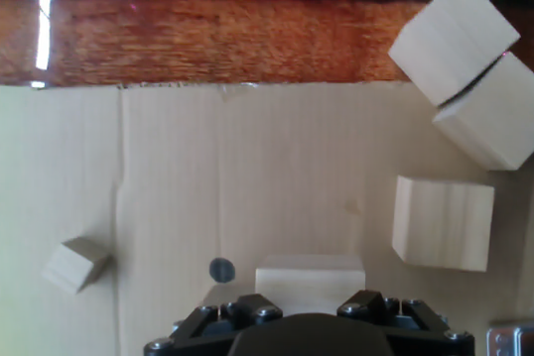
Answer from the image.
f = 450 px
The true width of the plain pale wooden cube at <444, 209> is 0.071 m.
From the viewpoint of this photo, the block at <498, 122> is 0.321 m away.
